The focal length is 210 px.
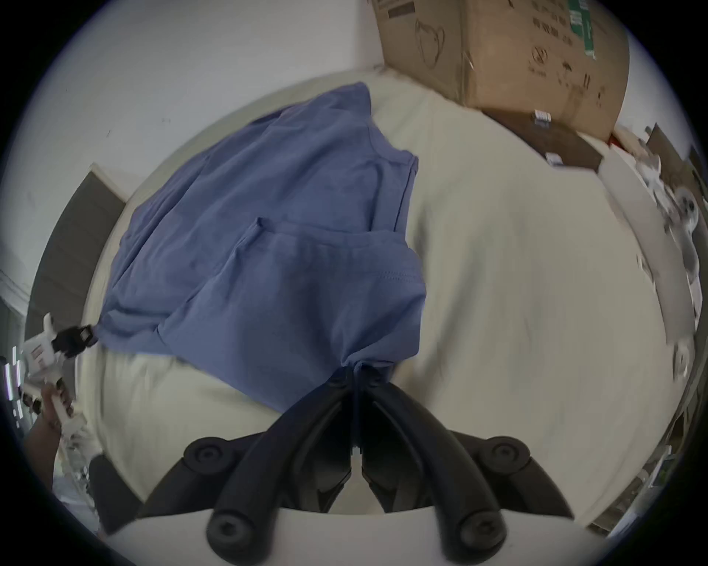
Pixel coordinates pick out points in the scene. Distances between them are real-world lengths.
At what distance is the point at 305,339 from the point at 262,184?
0.570 ft

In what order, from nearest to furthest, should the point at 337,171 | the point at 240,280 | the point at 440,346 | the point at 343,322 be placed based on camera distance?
the point at 440,346 < the point at 343,322 < the point at 240,280 < the point at 337,171

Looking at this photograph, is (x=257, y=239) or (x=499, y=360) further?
(x=257, y=239)

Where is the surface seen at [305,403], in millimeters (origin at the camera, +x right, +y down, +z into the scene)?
(-19, 48, 73)

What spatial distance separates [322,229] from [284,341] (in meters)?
0.089

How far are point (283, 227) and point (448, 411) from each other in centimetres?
17.6

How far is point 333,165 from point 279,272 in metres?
0.125

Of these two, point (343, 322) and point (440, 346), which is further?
point (343, 322)

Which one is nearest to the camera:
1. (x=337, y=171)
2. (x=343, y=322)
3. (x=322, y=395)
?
(x=322, y=395)

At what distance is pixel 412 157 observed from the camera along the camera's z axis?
17.4cm

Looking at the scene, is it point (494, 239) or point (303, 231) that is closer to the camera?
point (494, 239)

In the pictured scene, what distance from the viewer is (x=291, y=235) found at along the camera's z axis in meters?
0.161

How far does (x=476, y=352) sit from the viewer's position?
100 millimetres

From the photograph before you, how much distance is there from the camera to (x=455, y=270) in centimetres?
12.2

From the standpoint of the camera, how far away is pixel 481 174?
152 millimetres

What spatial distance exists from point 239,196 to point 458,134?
0.264 metres

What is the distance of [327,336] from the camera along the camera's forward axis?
0.421 ft

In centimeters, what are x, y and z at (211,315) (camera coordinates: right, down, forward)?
(-11.9, 2.7, 14.8)

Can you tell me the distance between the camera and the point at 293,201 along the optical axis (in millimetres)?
182

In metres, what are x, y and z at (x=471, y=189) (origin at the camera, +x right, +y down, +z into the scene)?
(0.098, -0.079, 0.146)

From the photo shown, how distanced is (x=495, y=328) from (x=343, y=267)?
106 millimetres

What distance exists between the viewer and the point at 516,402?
82 millimetres

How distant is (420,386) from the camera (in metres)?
0.100
